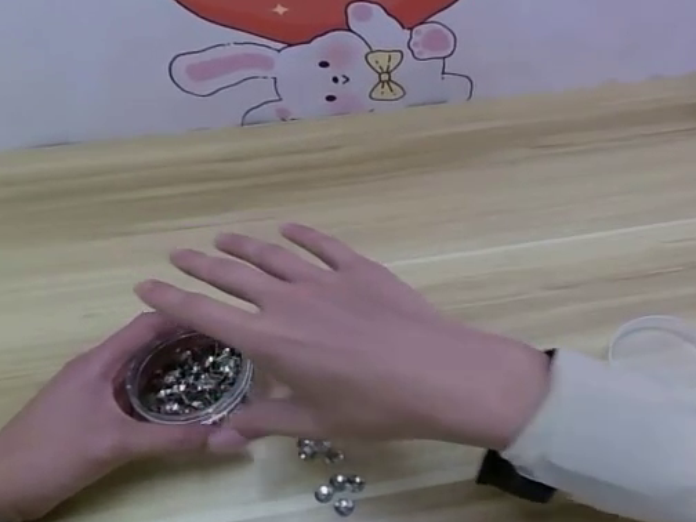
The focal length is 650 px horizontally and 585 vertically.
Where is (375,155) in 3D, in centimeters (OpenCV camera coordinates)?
(2.3, -9.5, 52.9)

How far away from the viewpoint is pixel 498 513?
13.47 inches

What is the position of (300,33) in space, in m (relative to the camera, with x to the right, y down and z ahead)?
(-0.035, -0.194, 0.503)

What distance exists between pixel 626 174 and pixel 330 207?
0.234 m

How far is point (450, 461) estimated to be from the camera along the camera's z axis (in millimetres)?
364

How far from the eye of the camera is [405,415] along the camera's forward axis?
265 mm

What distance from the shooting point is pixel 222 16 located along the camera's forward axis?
1.619ft

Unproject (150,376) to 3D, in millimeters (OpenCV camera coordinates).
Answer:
(-118, 77, 417)

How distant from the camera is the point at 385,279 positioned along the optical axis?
0.303 metres

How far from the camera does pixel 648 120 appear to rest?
20.62 inches

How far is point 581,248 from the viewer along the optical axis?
0.442 meters

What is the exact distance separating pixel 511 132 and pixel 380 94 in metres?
0.118

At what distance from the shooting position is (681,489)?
242mm

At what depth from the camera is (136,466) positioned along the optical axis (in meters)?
0.381

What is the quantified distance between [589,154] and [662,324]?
0.588 ft
